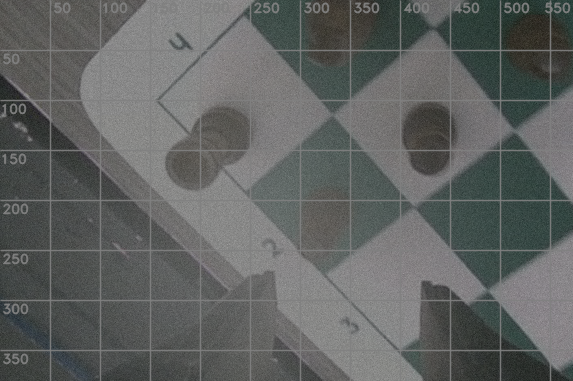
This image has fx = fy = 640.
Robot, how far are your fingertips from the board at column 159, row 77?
8.7 cm.
